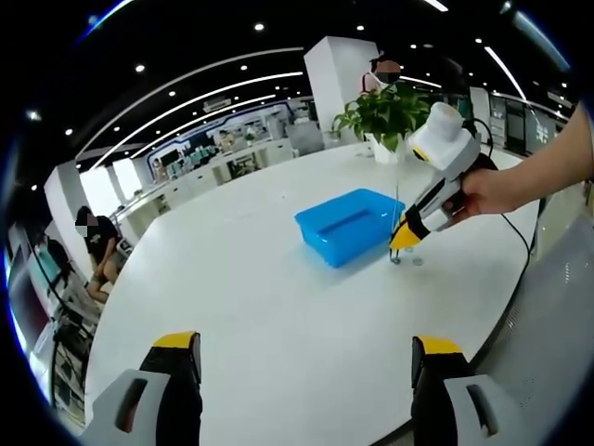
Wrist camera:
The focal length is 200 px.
Guess how far the potted plant at <386, 112> is from the lens. Answer in a sentence.
From the viewpoint of this photo, the potted plant at <386, 112> is 50.1 cm away.
Distance from camera: which is greater, the spot at <361, 136> or the spot at <340, 204>? Answer in a sentence.
Between the spot at <361, 136> and the spot at <340, 204>, the more distant from the lens is the spot at <361, 136>.
Would you say the spot at <202, 269> or the spot at <265, 114> is farther from the camera? Answer in a sentence.
Of the spot at <202, 269> and the spot at <265, 114>, the more distant from the viewpoint is the spot at <265, 114>.
From where the camera sits, does the spot at <287, 272> lie nearer than the spot at <199, 144>? Write 1 for yes and 0 for no.
1
For this image, is the spot at <289, 231> less than 99 cm away from the camera? Write 1 for yes and 0 for no.
1
how far the potted plant at <386, 112> from the spot at <340, 204>
Answer in a sentence.
The actual distance between the potted plant at <386, 112> and the spot at <340, 204> is close to 41.1 cm.
